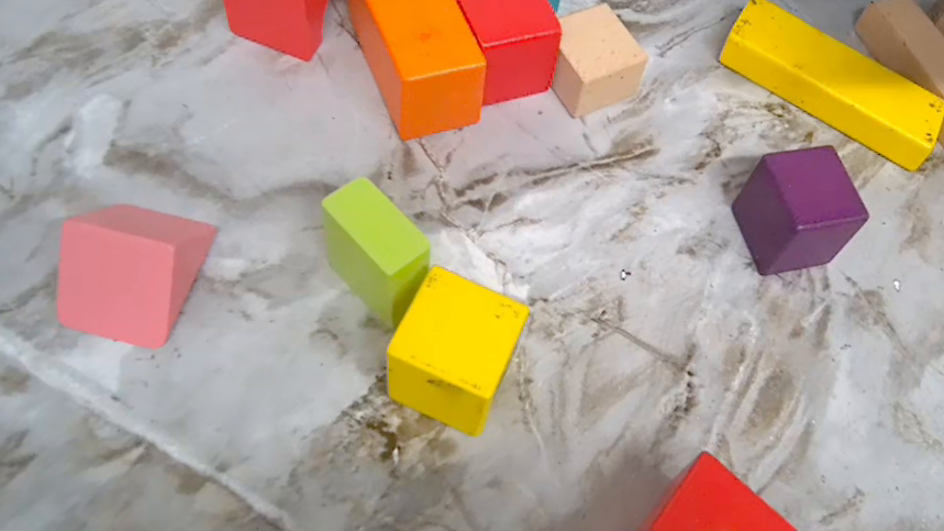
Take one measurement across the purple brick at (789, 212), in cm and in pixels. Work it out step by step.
Real size ~ 3.9 cm
Opposite edges: (742, 234), (853, 184)
Size in the image = sqrt((853 - 742)**2 + (234 - 184)**2) = 122 px
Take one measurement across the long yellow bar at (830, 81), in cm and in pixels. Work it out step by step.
Real size ~ 9.0 cm
Opposite edges: (733, 26), (937, 141)
Size in the image = sqrt((937 - 733)**2 + (141 - 26)**2) = 234 px
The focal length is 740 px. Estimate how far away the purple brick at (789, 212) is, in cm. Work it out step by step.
Depth = focal length * real size / size in the image = 740 * 3.9 / 122 = 23.7 cm
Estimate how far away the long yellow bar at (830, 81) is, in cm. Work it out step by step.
Depth = focal length * real size / size in the image = 740 * 9.0 / 234 = 28.5 cm
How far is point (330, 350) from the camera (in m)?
0.21
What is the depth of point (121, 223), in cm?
20.2
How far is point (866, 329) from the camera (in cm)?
25.7
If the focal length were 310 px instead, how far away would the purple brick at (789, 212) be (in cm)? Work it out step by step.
Depth = focal length * real size / size in the image = 310 * 3.9 / 122 = 9.9 cm
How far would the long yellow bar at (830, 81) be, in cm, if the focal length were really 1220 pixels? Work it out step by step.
Depth = focal length * real size / size in the image = 1220 * 9.0 / 234 = 46.9 cm
